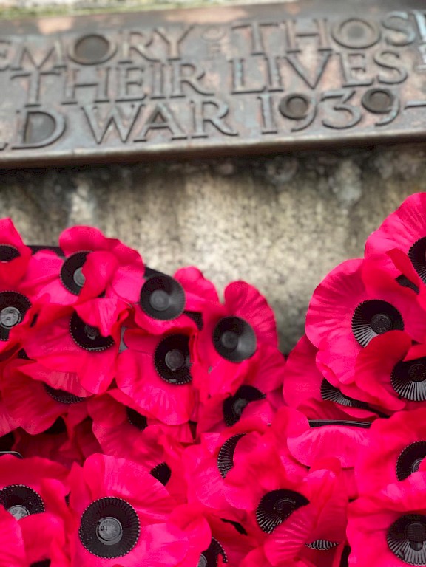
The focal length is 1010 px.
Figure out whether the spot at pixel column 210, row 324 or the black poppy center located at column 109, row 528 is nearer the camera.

When the black poppy center located at column 109, row 528 and the spot at pixel column 210, row 324 are compared by distance to the camera, the closer is the black poppy center located at column 109, row 528.

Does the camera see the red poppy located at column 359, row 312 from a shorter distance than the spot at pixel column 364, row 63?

yes

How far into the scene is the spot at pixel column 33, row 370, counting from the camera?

Seen from the camera, the spot at pixel column 33, row 370 lies at a depth of 61.6 centimeters.

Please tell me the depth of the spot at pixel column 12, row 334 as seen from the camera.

The scene depth at the spot at pixel column 12, row 334 is 61.2 centimeters.

